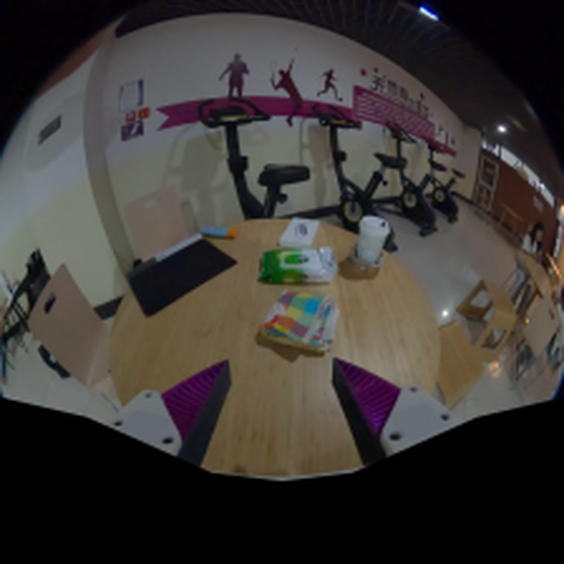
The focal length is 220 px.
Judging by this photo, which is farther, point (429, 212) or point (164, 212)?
point (429, 212)

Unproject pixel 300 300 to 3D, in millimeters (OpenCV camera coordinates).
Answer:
(41, 44, 487)

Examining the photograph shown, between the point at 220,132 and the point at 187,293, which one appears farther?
the point at 220,132

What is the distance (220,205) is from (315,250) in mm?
1719

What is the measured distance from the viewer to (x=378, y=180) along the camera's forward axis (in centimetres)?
172.6

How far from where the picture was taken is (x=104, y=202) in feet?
3.822

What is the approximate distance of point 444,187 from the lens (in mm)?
2953

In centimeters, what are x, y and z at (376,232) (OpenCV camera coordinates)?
(25.8, -13.2, 55.6)

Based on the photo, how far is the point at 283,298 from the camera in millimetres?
506

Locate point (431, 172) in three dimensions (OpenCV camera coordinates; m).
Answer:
(2.183, -1.586, 2.348)

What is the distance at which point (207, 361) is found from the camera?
1.375 ft

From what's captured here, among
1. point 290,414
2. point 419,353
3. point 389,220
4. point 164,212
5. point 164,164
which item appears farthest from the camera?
point 389,220

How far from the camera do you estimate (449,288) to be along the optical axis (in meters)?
1.877

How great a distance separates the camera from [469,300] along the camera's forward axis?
138.2 cm

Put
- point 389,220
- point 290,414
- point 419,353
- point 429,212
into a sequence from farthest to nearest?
point 389,220
point 429,212
point 419,353
point 290,414

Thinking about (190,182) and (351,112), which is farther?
(351,112)

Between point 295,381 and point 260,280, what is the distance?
30.6 centimetres

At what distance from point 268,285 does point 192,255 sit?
29.1 centimetres

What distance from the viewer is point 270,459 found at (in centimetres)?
27.3

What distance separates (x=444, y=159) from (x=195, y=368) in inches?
235.26

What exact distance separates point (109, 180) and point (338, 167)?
2.197 metres

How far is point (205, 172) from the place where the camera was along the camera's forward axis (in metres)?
1.776

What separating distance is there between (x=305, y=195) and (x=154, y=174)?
170.7 centimetres
